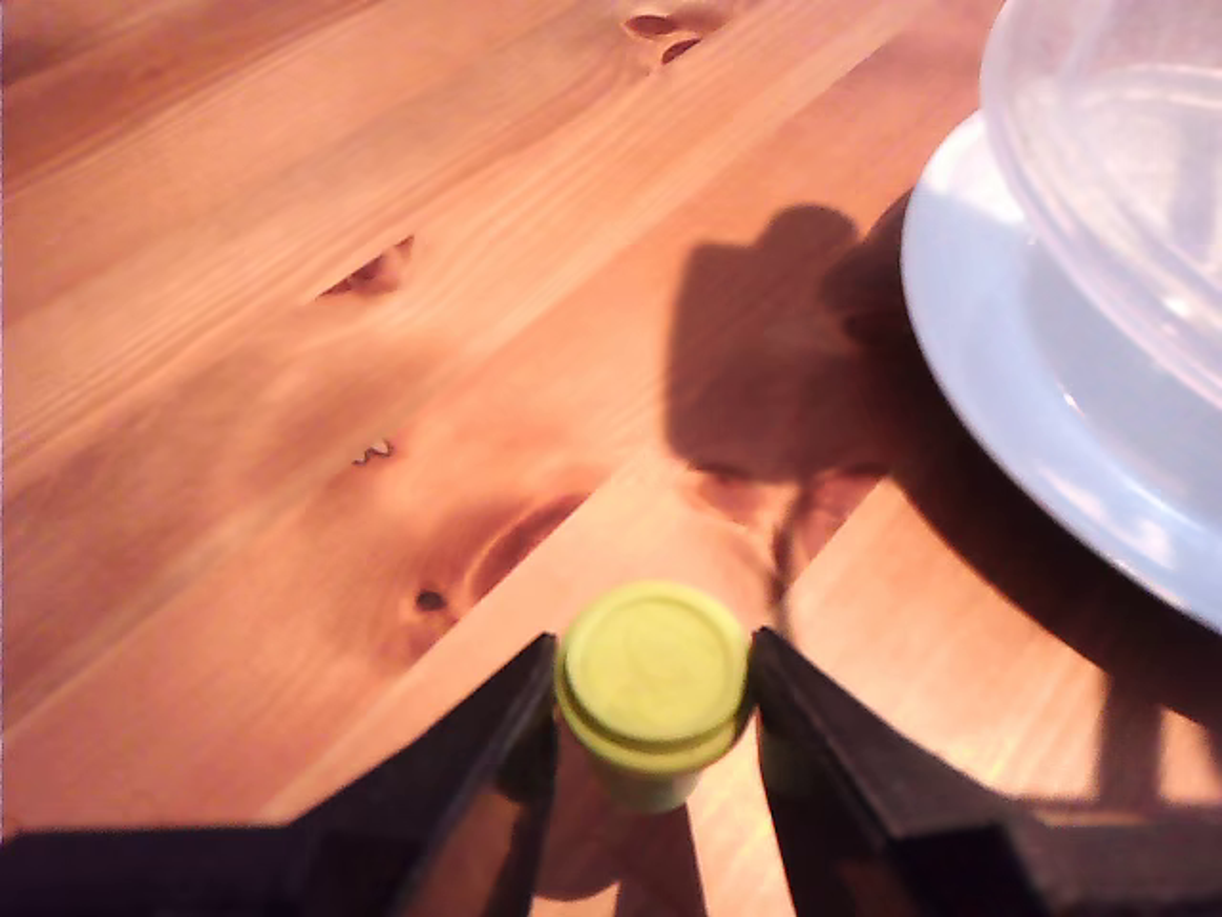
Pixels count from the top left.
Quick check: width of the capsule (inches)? About 1.1 in
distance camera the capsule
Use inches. About 4.8 in
